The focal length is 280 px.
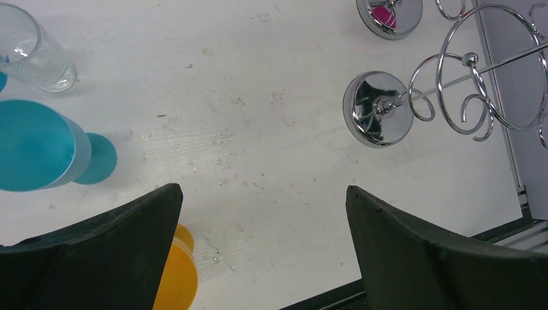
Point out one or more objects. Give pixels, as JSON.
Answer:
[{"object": "teal glass", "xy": [32, 145]}, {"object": "clear tumbler", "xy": [32, 48]}]

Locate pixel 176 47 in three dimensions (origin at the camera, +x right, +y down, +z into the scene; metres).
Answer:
(-0.153, -0.178, 0.445)

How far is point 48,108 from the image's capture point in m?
0.247

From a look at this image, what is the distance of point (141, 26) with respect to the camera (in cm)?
43.2

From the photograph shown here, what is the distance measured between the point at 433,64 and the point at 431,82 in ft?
0.137

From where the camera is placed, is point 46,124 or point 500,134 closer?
point 46,124

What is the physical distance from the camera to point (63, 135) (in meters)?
0.314

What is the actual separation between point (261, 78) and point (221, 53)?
7.8 centimetres

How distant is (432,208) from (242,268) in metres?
0.395

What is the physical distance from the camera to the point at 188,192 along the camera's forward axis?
43.3 cm

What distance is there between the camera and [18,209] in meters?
0.371

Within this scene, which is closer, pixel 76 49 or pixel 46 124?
pixel 46 124

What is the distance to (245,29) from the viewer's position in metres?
0.479

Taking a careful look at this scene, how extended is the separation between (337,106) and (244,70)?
0.590ft

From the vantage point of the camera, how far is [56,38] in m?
0.398

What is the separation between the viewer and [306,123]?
0.497 meters

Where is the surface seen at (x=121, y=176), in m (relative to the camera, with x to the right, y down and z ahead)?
(-0.221, 0.027, 0.409)

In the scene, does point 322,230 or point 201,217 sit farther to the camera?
point 322,230
